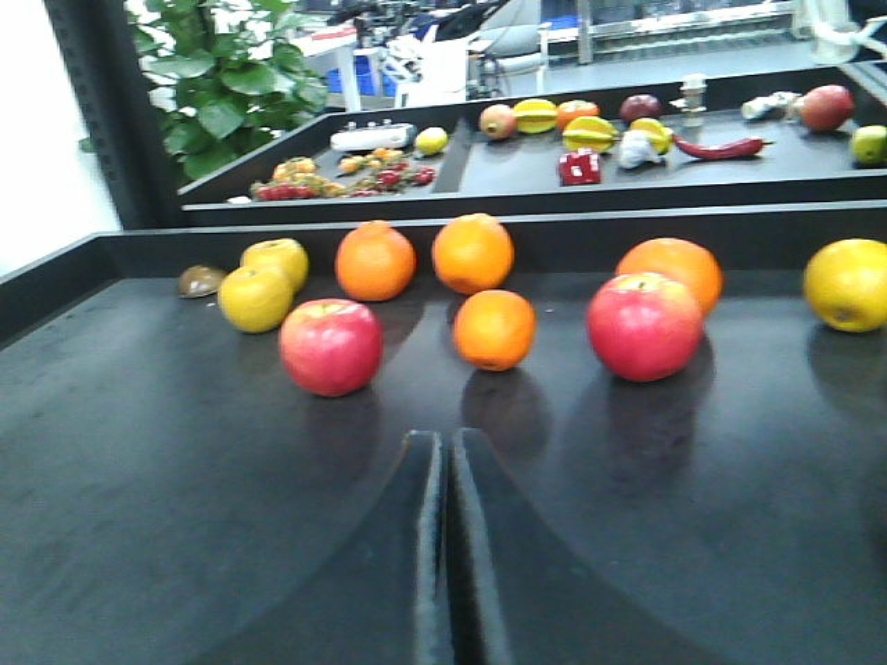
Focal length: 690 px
Ignore everything else; how wide is the red apple at (330, 335) (cm)? Tell me briefly. 9.4 cm wide.
Let me know the depth of the red apple at (330, 335). Measure in cm. Tell me briefly. Somewhere near 61.7 cm.
